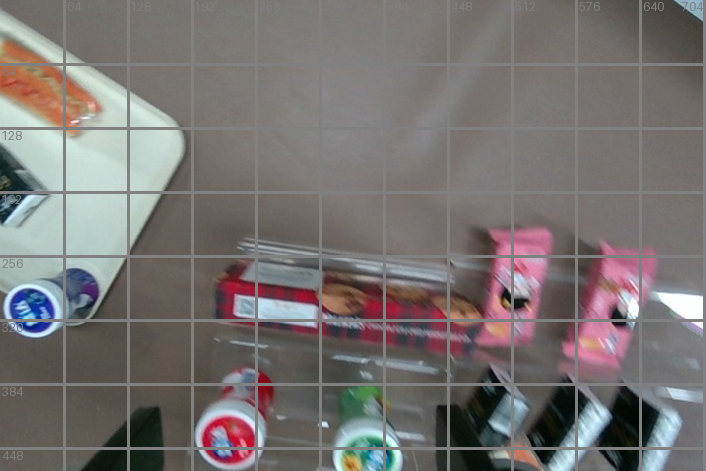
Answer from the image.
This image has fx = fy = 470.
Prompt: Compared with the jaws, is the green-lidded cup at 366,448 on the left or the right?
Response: right

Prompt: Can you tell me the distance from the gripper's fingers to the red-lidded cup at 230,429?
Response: about 244 mm

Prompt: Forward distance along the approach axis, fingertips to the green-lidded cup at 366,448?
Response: about 203 mm

